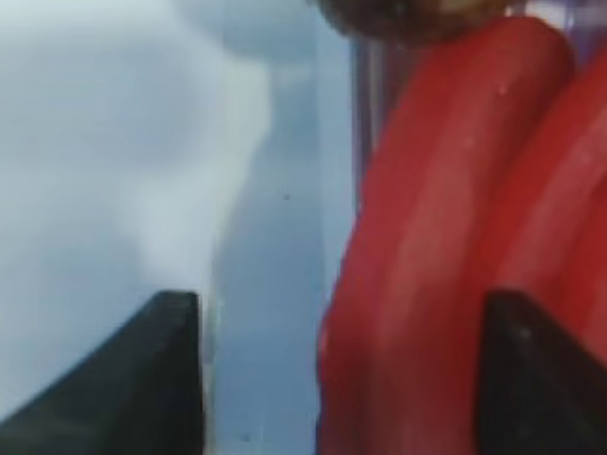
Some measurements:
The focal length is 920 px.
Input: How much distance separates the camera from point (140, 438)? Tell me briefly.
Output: The depth is 0.094 m.
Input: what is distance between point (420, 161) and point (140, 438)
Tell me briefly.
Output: Around 0.045 m, point to point.
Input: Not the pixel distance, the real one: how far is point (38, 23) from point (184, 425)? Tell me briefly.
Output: The distance is about 0.088 m.
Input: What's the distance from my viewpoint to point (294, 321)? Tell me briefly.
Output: Approximately 0.187 m.
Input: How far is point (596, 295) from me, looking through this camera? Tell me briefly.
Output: Roughly 0.123 m.
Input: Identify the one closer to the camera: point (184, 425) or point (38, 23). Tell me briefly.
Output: Point (184, 425) is in front.
